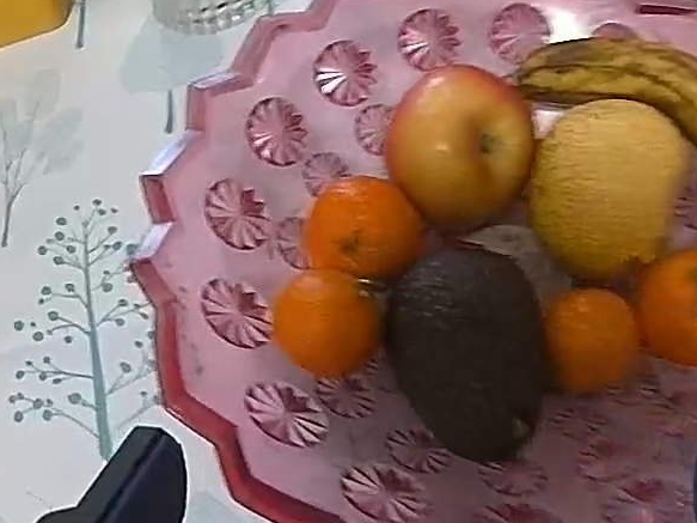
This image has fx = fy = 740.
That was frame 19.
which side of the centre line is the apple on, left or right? right
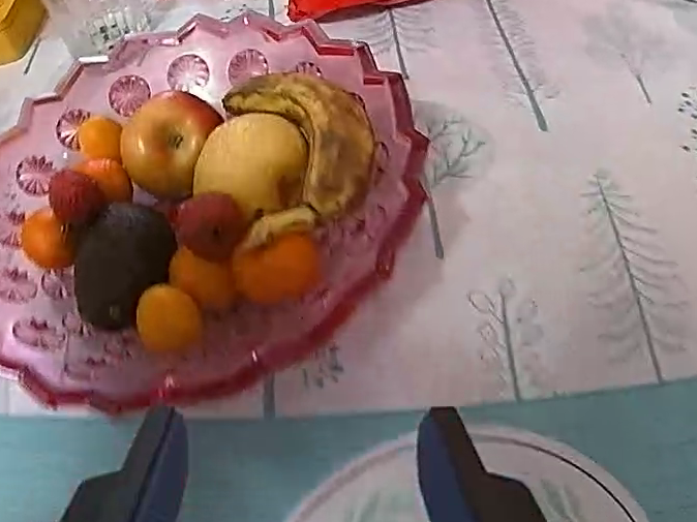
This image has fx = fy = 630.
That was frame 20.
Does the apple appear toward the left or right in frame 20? left
